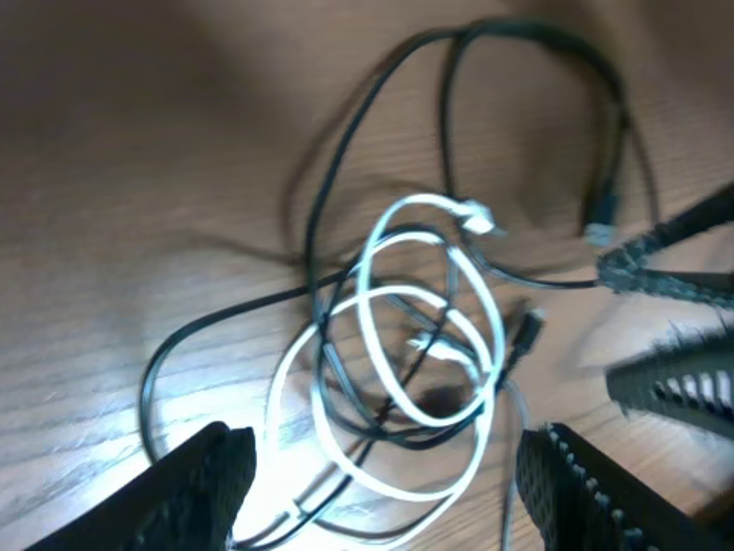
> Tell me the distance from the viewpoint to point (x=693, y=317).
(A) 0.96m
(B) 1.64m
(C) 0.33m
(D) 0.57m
(C) 0.33m
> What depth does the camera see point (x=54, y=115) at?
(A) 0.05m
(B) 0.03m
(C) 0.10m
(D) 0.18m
(D) 0.18m
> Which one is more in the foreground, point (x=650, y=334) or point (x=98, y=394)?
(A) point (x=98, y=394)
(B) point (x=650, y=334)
(A) point (x=98, y=394)
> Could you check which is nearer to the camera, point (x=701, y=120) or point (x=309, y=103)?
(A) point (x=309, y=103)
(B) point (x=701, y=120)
(A) point (x=309, y=103)
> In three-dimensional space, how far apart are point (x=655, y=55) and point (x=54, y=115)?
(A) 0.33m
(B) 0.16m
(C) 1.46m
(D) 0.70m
(A) 0.33m
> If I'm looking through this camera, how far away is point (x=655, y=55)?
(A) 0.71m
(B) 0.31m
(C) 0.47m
(B) 0.31m
